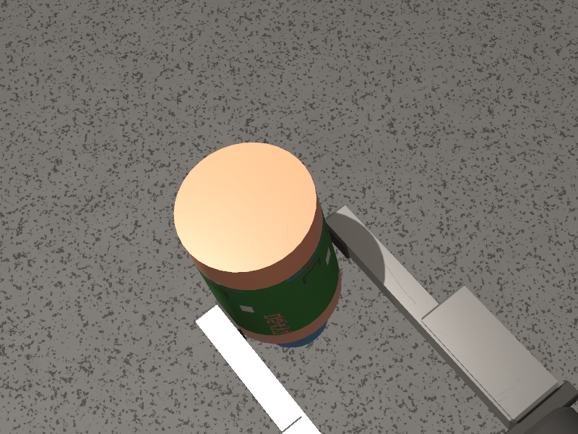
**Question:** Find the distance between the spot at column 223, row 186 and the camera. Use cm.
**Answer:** about 33.4 centimeters

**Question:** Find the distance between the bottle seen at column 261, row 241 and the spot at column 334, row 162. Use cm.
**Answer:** about 118.2 centimeters

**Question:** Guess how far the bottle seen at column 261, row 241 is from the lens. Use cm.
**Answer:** about 32.3 centimeters

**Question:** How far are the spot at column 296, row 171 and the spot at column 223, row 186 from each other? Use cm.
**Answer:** about 2.5 centimeters

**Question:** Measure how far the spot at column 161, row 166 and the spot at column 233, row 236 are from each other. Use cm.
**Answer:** about 118.2 centimeters

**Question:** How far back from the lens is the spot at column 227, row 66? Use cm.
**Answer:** about 157.0 centimeters

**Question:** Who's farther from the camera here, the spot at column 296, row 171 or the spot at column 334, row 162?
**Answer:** the spot at column 334, row 162

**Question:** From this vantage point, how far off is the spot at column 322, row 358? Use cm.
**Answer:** about 136.8 centimeters

